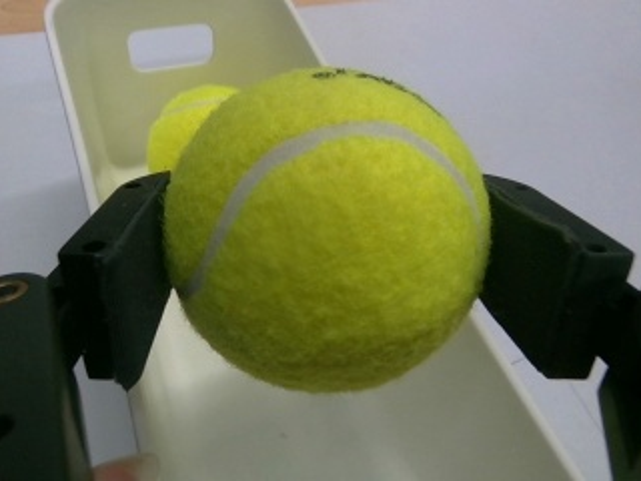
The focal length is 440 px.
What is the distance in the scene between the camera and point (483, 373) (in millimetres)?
130

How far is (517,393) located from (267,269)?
0.10 meters

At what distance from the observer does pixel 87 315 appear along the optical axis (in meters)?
0.07

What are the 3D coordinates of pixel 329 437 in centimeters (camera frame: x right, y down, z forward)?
(0.4, 8.7, 19.3)

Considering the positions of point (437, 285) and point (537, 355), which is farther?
point (537, 355)

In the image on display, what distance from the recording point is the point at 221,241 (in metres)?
0.06

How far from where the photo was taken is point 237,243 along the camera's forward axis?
62 mm

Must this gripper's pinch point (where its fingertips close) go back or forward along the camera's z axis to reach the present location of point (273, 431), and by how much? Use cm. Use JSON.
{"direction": "forward", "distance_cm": 8.3}

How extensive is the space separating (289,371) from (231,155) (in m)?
0.04

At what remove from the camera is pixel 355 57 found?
33.0cm

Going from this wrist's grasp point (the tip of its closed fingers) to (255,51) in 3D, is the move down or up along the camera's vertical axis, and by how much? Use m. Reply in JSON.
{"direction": "up", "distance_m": 0.089}

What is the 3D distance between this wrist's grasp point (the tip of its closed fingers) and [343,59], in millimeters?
256

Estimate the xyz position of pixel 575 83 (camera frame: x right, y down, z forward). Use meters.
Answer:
(0.206, -0.128, 0.364)

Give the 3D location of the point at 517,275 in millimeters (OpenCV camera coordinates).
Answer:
(40, 7, 92)

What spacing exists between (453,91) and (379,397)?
0.24 meters

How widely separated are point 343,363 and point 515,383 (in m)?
0.08

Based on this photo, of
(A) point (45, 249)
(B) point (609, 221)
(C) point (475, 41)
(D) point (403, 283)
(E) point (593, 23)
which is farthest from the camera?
(E) point (593, 23)

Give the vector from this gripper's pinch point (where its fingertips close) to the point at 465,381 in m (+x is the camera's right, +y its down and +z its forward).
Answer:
(0.047, 0.049, 0.030)

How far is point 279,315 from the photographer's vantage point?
2.50 inches

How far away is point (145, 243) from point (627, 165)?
0.35 meters

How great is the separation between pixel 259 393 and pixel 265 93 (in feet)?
0.52

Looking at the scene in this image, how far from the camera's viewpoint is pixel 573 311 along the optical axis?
8.0 centimetres

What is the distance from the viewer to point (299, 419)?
0.638ft

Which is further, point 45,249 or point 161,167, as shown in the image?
point 45,249

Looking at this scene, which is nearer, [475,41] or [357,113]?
[357,113]

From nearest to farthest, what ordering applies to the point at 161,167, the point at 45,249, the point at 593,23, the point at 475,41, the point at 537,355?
the point at 537,355
the point at 161,167
the point at 45,249
the point at 475,41
the point at 593,23

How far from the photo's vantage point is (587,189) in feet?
0.99
